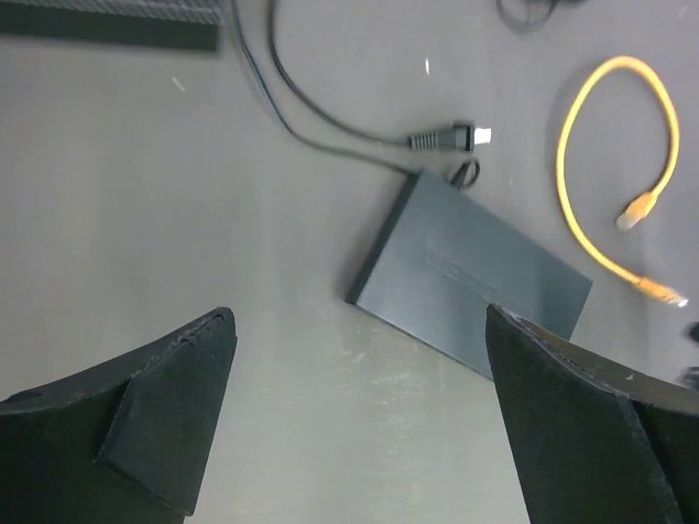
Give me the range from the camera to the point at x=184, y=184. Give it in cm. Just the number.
25.3
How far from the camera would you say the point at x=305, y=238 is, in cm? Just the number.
27.4
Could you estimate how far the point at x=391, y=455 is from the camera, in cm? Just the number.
28.9
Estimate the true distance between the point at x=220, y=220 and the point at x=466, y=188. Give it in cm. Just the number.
17.2
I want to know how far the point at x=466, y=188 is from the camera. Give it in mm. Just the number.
311
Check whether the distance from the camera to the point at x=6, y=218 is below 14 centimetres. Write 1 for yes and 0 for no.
0
